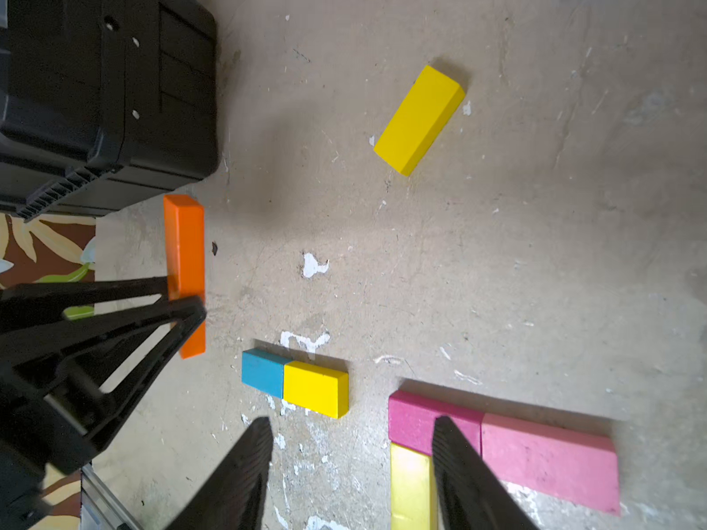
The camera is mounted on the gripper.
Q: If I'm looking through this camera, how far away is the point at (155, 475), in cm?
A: Along the camera's viewing axis, the point at (155, 475) is 42.8 cm out.
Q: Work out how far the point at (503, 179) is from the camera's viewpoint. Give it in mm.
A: Measured from the camera, the point at (503, 179) is 185 mm away.
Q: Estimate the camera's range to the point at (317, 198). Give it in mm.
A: The distance from the camera to the point at (317, 198) is 266 mm.
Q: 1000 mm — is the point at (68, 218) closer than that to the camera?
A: Yep
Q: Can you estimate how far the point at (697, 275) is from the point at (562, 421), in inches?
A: The point at (562, 421) and the point at (697, 275) are 3.6 in apart.
